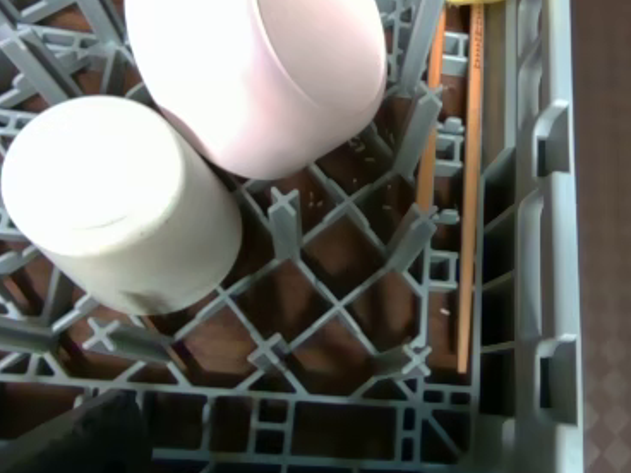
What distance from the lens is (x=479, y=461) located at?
0.245 meters

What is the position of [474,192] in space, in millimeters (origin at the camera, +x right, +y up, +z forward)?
(85, 23, 287)

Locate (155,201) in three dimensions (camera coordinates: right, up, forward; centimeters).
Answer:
(-5.1, 1.2, 19.3)

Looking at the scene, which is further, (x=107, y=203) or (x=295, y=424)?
(x=295, y=424)

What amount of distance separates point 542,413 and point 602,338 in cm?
10.8

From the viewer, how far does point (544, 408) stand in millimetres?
203

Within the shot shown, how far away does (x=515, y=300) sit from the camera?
0.779 ft

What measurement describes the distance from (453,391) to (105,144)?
186mm

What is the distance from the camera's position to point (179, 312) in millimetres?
284

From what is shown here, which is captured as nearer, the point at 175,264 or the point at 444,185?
the point at 175,264

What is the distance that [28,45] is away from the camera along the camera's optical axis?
0.754 ft

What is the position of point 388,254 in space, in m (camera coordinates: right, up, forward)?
(0.036, -0.009, 0.270)

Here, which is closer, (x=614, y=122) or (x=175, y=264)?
(x=175, y=264)

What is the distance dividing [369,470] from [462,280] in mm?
100

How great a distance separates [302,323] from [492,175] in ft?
0.411

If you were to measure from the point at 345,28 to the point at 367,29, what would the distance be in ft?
0.055

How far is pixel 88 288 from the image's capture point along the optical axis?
0.233 metres

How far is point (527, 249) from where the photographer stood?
23.5 centimetres

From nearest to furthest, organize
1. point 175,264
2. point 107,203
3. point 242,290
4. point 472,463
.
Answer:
point 107,203 → point 175,264 → point 472,463 → point 242,290

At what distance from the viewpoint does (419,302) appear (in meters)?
0.282

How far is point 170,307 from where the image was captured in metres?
0.258

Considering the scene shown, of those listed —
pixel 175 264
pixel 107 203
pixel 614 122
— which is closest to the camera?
pixel 107 203

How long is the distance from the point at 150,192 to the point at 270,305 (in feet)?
0.356
